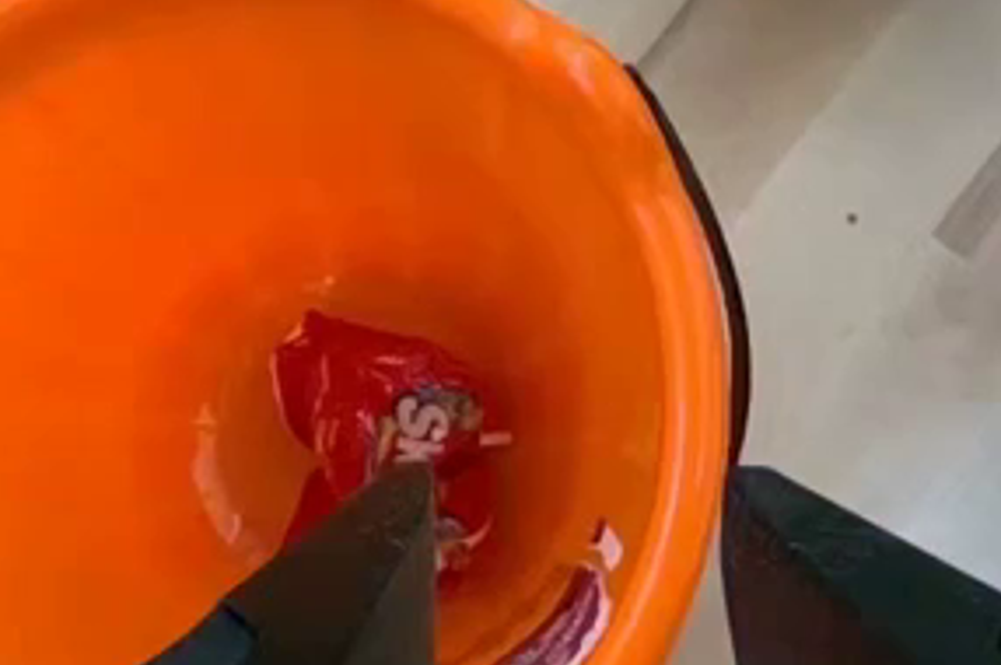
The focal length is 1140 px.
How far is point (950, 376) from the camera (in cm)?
30.4
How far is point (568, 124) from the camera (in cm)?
18.9
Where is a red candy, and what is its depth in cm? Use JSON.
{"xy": [379, 393], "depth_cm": 28.8}
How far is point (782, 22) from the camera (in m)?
0.322
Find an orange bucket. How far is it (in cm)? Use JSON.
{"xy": [246, 124], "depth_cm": 24.8}
